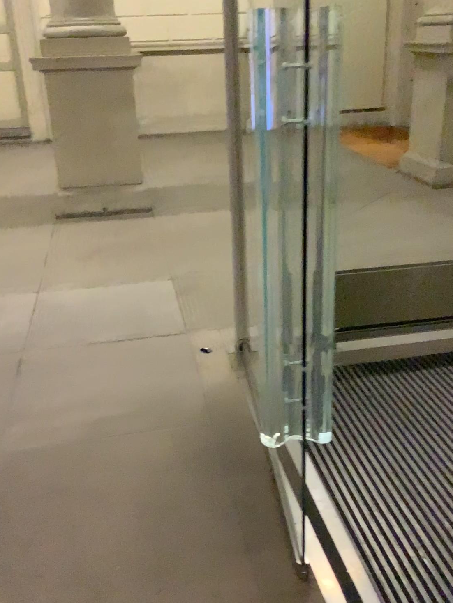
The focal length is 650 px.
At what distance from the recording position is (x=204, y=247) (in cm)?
492

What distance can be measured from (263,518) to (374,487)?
42 cm

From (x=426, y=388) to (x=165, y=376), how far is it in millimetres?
1210

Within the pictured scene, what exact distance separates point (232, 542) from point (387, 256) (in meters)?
2.97

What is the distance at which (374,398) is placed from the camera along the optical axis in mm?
2857

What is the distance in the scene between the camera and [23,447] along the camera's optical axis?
8.55ft

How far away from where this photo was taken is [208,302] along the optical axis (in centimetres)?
395

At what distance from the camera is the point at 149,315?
3.81 m

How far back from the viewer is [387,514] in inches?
85.0

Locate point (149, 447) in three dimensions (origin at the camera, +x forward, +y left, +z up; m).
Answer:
(2.57, 0.30, -0.57)

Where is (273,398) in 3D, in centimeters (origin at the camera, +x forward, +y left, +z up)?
(202, -14, -30)

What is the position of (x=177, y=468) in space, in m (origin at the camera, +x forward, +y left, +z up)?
(2.44, 0.18, -0.62)

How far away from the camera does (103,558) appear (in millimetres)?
2030

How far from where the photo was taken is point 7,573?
78.2 inches

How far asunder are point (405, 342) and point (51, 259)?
8.89 ft

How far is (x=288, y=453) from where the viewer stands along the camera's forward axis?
244 centimetres
